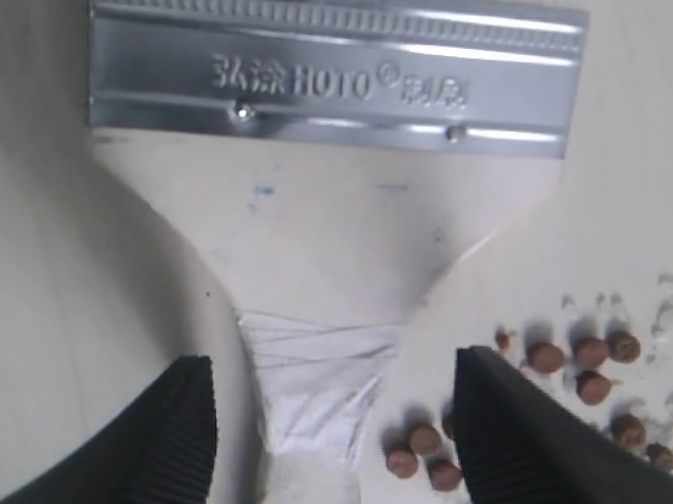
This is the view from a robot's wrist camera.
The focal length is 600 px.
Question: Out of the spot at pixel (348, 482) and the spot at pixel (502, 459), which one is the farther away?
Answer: the spot at pixel (348, 482)

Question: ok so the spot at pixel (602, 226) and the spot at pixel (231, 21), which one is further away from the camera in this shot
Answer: the spot at pixel (602, 226)

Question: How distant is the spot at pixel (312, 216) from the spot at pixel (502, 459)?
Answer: around 5.9 centimeters

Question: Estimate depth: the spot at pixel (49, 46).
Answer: around 11.1 centimeters

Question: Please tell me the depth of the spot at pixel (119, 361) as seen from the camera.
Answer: around 12.8 centimeters

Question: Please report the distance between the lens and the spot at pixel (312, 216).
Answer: around 12.5 centimeters

